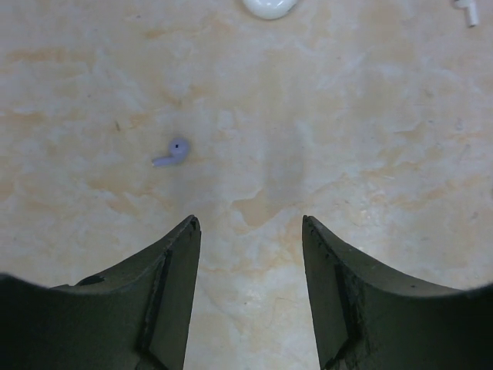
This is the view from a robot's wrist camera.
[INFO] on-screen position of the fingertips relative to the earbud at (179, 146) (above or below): below
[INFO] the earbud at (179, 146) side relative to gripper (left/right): left
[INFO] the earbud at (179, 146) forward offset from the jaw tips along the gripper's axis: 4.0 inches
